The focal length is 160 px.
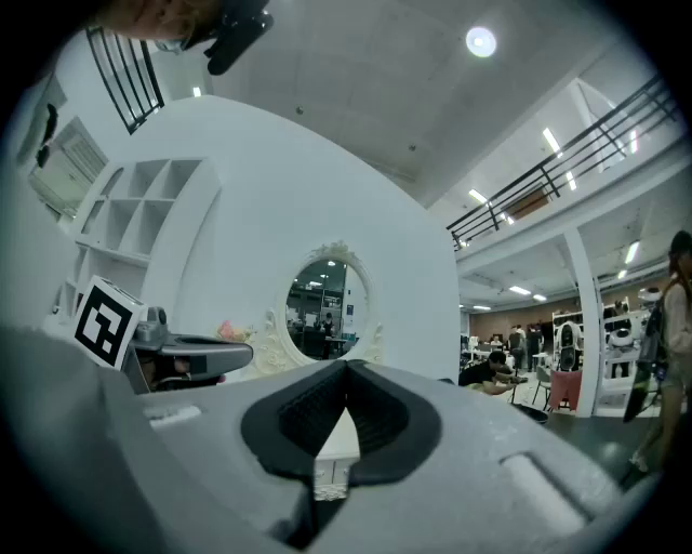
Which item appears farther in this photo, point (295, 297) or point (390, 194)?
point (390, 194)

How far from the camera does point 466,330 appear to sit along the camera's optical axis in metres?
6.153

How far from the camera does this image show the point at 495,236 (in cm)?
225.7

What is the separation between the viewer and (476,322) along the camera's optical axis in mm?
5791

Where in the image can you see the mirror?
(323, 307)

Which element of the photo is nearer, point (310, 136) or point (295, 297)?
point (295, 297)

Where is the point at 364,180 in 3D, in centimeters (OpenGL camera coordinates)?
(14.2, 78.9, -121.1)

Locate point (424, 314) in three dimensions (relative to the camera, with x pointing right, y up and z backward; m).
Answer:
(0.528, -0.256, -1.045)

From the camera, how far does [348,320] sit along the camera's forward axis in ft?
2.957

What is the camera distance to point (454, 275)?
1.244 m

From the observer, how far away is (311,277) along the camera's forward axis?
2.978ft

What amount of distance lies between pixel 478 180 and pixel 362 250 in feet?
16.314

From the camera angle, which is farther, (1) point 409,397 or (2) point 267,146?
(2) point 267,146

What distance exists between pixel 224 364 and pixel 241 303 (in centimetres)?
71.6

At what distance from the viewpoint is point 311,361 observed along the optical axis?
744 millimetres

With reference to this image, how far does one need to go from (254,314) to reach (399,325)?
32.55 inches

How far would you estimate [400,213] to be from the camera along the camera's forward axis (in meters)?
1.221

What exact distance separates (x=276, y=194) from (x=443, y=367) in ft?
5.428
